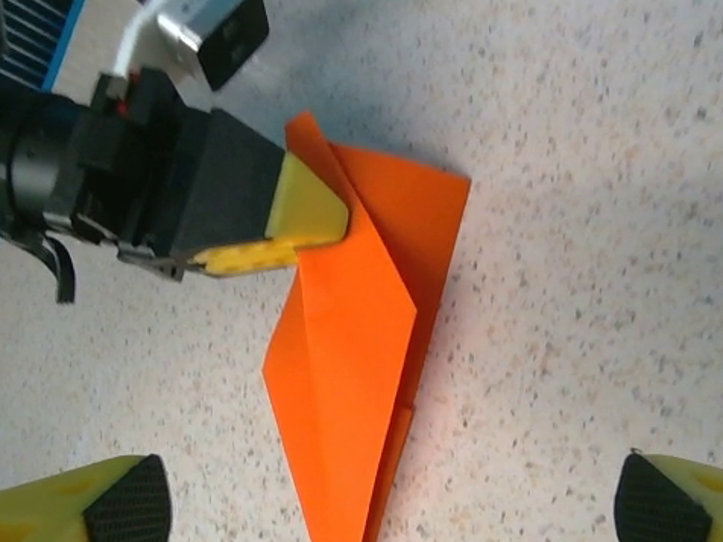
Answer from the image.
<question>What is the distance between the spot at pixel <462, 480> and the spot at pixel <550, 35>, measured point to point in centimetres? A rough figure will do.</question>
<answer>19 cm.</answer>
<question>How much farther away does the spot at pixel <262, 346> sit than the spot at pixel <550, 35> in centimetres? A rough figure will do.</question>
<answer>6 cm.</answer>
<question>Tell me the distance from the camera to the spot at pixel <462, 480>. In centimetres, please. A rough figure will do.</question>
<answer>22 cm.</answer>
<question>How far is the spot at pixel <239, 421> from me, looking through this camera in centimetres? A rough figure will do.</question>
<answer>32 cm.</answer>
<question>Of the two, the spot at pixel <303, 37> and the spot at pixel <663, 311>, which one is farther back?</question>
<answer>The spot at pixel <303, 37>.</answer>
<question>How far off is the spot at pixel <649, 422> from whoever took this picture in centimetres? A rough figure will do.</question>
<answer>19 cm.</answer>
